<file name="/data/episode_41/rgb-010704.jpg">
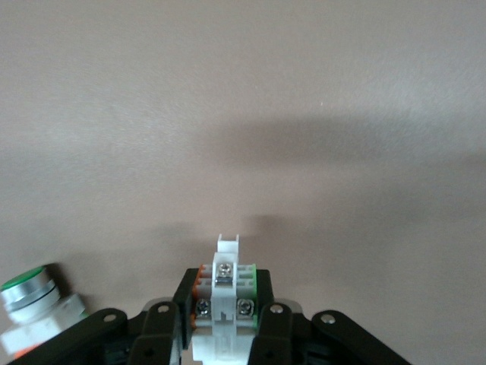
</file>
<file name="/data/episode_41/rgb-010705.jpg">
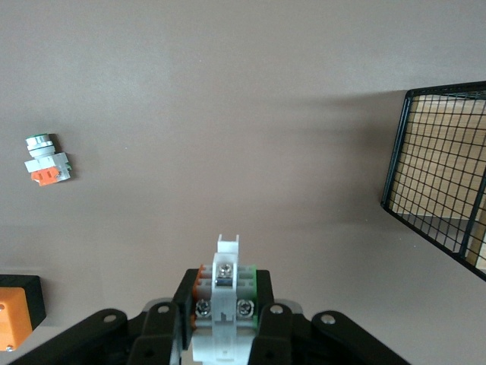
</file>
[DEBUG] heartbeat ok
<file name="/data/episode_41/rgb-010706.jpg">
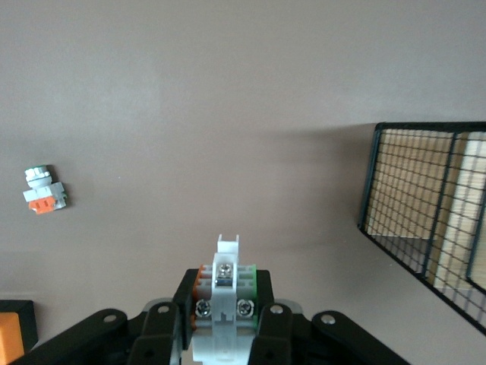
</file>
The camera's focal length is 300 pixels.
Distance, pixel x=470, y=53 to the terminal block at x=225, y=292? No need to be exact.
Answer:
463 mm
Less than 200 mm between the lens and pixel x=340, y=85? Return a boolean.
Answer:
false
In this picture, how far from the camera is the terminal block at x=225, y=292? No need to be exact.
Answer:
127 mm
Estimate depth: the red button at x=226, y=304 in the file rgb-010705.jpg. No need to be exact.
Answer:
129 mm
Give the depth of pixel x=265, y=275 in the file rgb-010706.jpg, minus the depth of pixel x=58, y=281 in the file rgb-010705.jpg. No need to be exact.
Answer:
-289 mm
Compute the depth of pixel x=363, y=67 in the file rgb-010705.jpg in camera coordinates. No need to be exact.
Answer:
361 mm
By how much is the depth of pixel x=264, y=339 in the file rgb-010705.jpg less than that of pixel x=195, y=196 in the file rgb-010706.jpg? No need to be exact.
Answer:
332 mm
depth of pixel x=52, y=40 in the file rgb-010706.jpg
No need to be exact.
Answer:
377 mm
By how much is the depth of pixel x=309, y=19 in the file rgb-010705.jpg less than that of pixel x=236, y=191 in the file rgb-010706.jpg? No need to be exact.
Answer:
77 mm
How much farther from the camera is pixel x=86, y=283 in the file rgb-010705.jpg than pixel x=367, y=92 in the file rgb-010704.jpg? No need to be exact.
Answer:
252 mm
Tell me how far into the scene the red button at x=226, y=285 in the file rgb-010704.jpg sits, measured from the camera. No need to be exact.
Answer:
131 mm
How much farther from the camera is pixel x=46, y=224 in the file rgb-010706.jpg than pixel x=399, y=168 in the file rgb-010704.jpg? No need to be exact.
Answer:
228 mm
